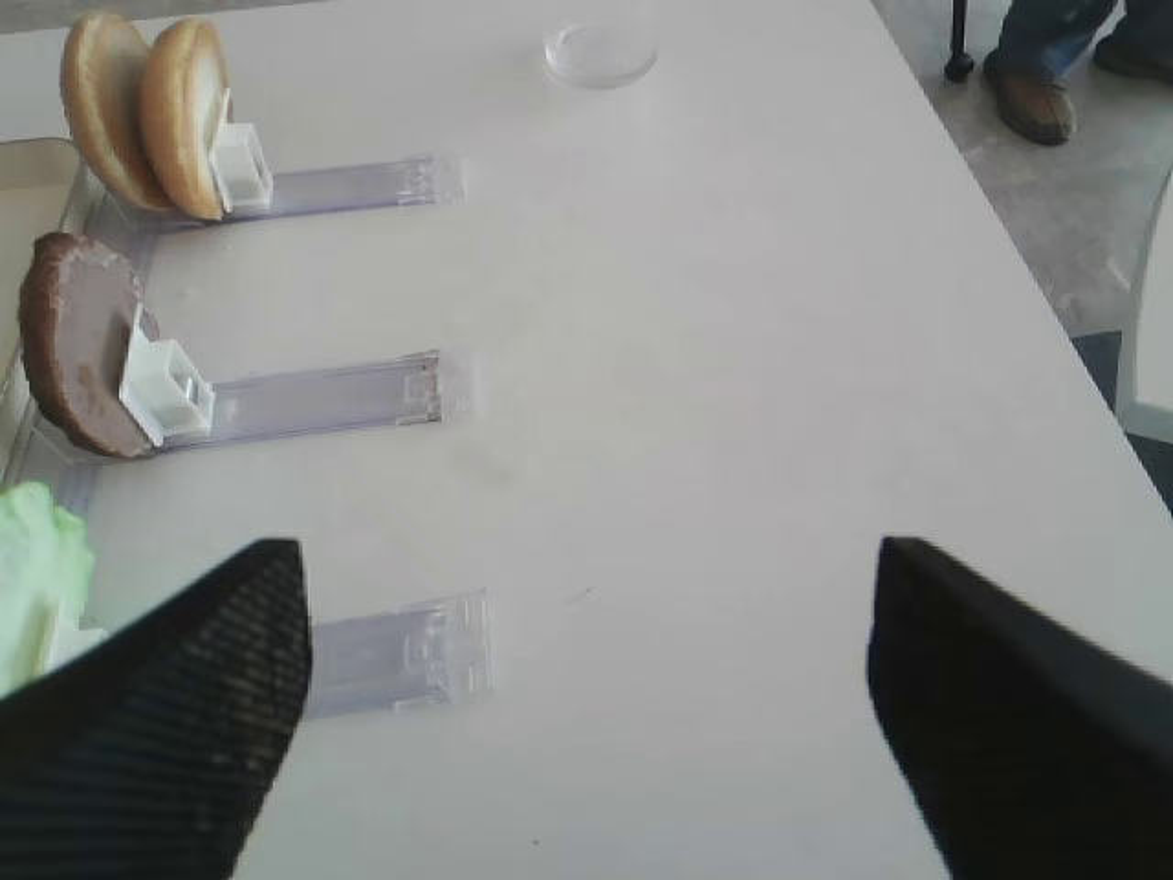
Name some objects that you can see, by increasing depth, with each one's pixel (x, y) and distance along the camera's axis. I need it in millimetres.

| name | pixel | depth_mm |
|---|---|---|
| green lettuce | [46, 561] | 290 |
| brown burger patty | [79, 299] | 336 |
| white plastic block | [160, 385] | 369 |
| white plastic block | [242, 176] | 469 |
| brown shoe | [1038, 110] | 1775 |
| brown shoe | [1109, 55] | 1910 |

